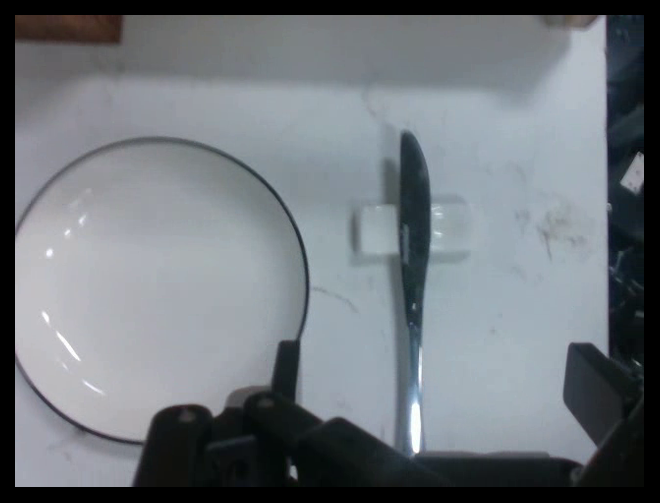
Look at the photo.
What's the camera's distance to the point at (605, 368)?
0.151 metres
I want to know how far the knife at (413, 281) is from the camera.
0.355 metres
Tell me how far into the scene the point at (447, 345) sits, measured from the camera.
0.366 metres
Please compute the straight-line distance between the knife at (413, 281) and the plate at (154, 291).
0.159 metres
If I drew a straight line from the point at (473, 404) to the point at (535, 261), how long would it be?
0.096 metres
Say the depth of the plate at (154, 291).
0.368 metres
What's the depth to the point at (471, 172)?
0.375 metres
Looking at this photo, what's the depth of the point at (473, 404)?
0.363 metres
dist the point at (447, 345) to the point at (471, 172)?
0.109 metres
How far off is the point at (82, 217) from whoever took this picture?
0.366 metres
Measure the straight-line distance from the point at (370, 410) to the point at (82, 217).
0.212 metres
